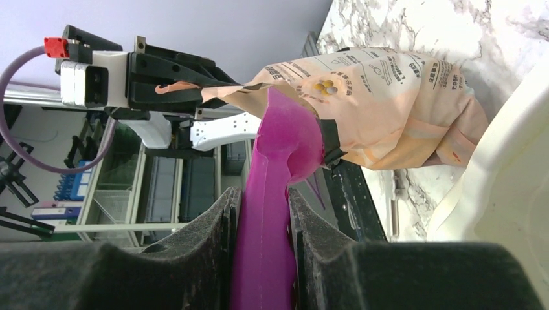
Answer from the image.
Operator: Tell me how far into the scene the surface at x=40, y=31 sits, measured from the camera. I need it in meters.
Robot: 0.651 metres.
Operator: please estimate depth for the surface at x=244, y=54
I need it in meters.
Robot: 0.778 metres.
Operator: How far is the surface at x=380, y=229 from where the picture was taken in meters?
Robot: 0.440 metres.
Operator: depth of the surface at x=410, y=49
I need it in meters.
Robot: 0.386 metres.
